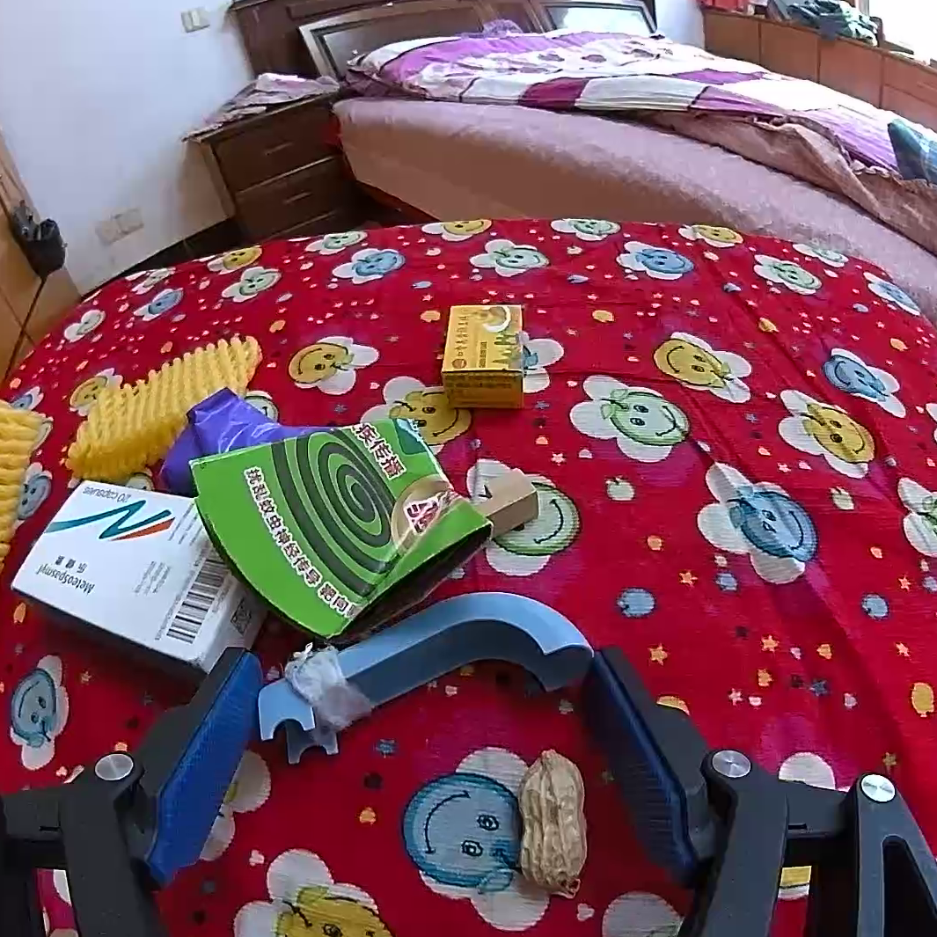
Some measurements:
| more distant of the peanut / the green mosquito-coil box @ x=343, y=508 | green mosquito-coil box |
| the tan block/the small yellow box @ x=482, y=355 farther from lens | small yellow box |
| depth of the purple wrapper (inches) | 6 |
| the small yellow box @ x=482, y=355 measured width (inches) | 1 |
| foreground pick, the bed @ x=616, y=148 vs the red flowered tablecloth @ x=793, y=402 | red flowered tablecloth |
